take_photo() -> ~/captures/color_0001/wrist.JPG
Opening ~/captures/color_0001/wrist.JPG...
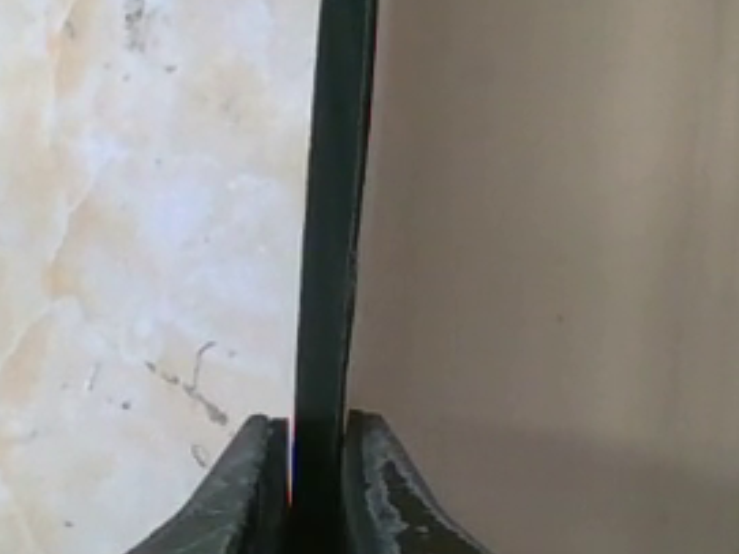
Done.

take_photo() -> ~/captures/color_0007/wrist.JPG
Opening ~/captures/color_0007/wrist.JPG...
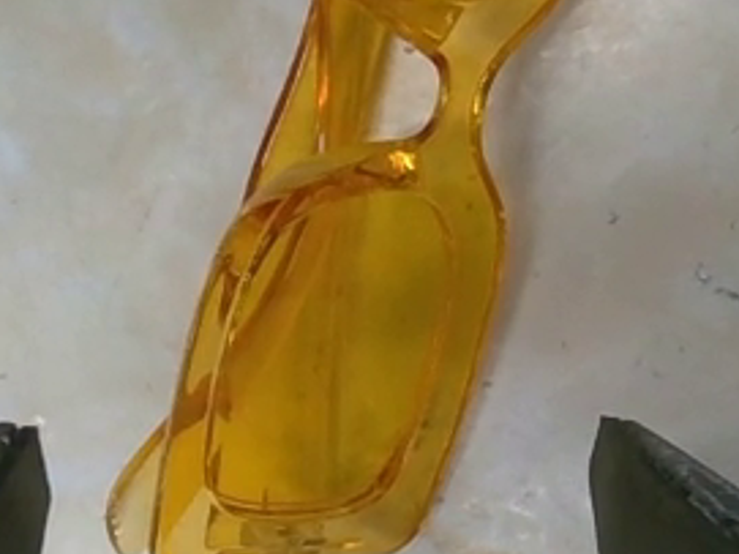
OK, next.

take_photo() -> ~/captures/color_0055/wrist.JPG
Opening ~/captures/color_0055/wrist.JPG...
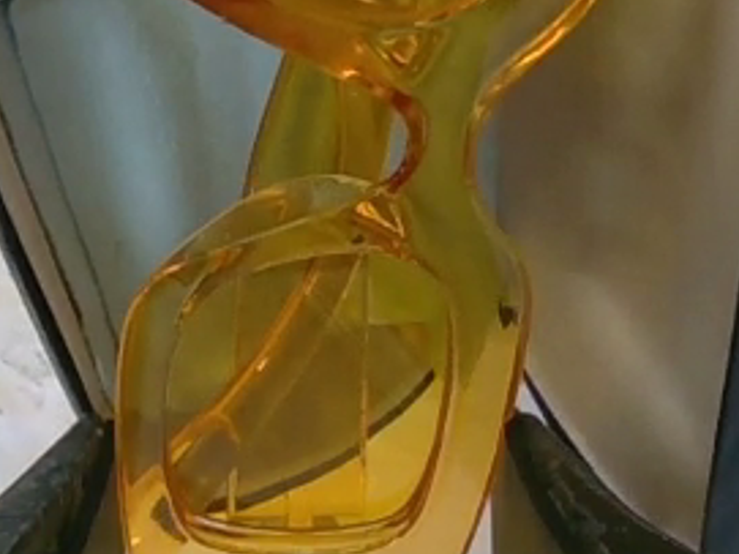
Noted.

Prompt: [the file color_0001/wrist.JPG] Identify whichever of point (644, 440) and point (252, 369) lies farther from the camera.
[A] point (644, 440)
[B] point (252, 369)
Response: [B]

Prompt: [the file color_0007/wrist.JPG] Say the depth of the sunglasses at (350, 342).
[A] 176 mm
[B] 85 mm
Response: [A]

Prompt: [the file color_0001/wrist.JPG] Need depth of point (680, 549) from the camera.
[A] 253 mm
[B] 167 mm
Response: [B]

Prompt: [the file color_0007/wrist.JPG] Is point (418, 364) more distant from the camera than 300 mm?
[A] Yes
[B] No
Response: [B]

